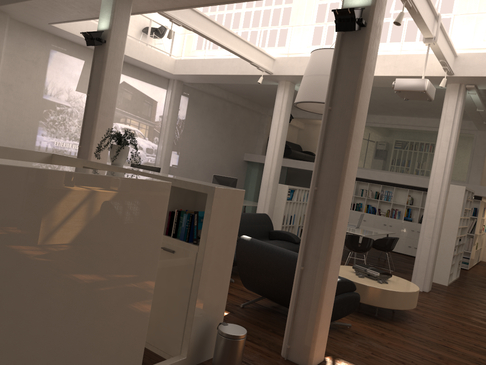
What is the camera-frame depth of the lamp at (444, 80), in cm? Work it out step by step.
Opposite edges: (445, 71), (443, 87)
Actual size across the line of sight ≈ 35.5 cm
Size in the image = sqrt((445 - 443)^2 + (87 - 71)^2) = 16 px
Focal length ≈ 420 px
Depth = focal length * actual size / size in the image = 420 * 35.5 / 16 = 931.9 cm
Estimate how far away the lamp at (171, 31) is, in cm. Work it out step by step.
Opposite edges: (172, 23), (168, 39)
Actual size across the line of sight ≈ 35.1 cm
Size in the image = sqrt((172 - 168)^2 + (39 - 23)^2) = 16 px
Depth = focal length * actual size / size in the image = 420 * 35.1 / 16 = 921.4 cm
